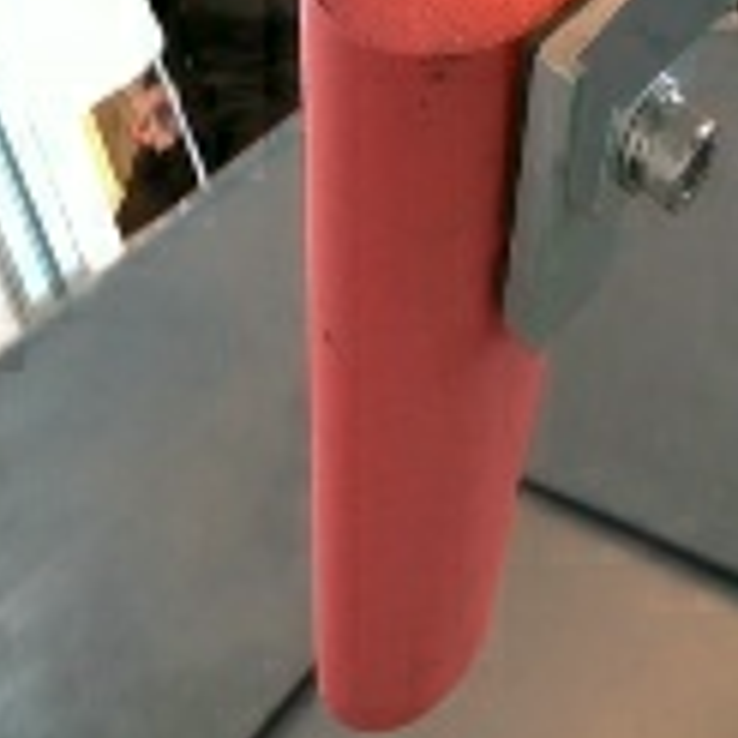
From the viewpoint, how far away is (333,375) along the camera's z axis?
0.498 ft

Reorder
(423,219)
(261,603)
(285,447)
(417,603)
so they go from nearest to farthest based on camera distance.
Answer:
(423,219) < (417,603) < (261,603) < (285,447)

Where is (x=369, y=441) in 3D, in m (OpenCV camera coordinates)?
(0.000, 0.009, 0.156)

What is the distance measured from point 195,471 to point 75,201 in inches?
6.71

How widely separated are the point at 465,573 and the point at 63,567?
1.128 ft

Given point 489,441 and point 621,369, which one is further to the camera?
point 621,369

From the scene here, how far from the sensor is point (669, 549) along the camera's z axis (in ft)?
1.551

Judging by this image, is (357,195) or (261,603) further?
(261,603)

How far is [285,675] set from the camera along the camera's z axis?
48.6cm

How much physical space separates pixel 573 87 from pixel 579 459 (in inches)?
16.47

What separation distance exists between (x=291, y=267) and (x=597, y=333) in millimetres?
183

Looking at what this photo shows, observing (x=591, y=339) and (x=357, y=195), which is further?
(x=591, y=339)

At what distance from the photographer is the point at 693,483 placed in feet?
1.521

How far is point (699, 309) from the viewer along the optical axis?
18.82 inches

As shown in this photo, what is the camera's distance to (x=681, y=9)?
0.363 ft

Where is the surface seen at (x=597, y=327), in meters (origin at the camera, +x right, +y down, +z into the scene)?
(0.127, -0.017, 0.520)

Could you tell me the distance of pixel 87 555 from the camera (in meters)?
0.478

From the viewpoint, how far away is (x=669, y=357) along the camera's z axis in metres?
0.486

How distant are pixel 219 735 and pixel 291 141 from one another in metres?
0.282

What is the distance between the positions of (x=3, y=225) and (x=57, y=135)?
5.3 cm

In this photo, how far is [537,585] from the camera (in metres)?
0.488

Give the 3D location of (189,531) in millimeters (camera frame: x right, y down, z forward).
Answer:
(-94, 64, 497)

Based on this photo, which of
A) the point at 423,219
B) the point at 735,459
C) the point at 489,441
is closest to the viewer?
the point at 423,219
